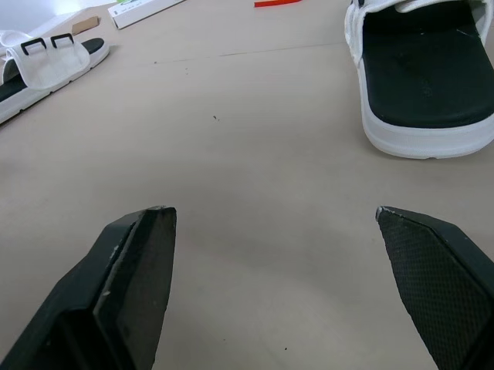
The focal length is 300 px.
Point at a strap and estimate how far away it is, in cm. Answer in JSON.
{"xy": [49, 61], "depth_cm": 39.7}
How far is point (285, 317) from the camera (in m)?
0.142
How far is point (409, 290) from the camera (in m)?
0.083
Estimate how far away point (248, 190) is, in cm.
19.6
